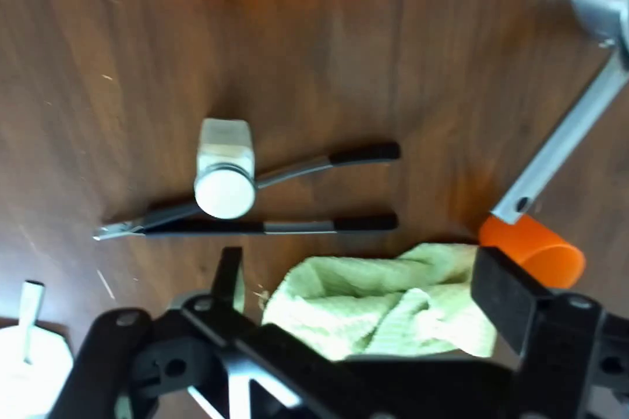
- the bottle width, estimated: 43 millimeters
